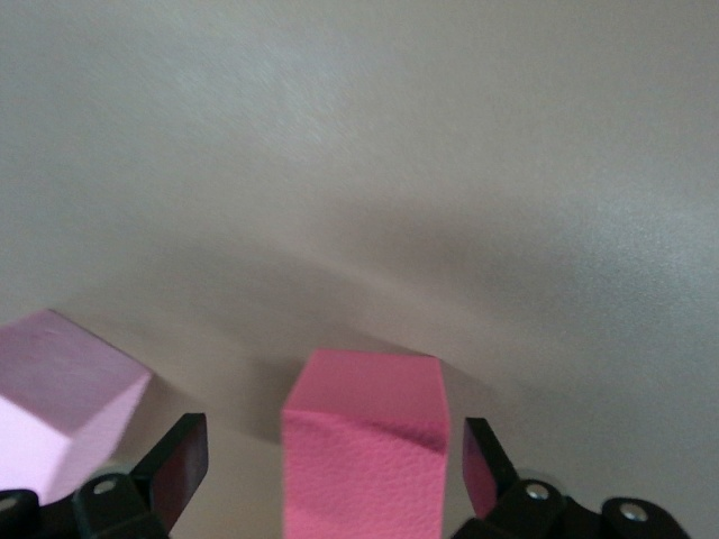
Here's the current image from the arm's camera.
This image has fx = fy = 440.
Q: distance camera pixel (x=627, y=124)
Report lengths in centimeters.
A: Around 18 centimeters
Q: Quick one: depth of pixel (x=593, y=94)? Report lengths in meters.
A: Around 0.18 meters
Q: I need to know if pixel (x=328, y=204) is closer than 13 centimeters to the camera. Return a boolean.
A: False
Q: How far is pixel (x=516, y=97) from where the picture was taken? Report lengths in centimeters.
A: Around 18 centimeters
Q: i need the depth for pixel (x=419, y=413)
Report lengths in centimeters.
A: Around 15 centimeters
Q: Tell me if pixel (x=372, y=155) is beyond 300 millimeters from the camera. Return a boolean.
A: False
